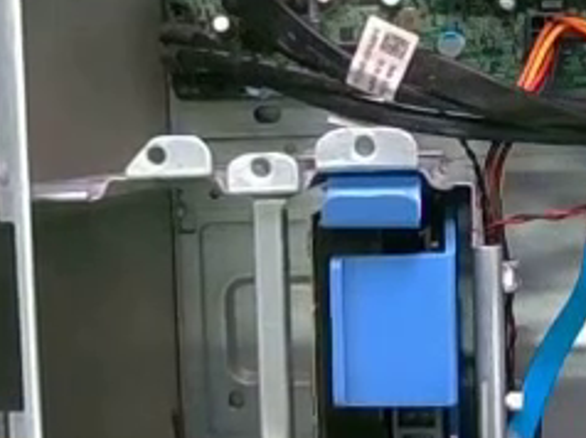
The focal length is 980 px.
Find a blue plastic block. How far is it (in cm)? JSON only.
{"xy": [382, 198], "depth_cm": 16.3}
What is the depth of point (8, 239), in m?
0.16
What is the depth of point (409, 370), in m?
0.17
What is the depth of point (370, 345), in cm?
16.8
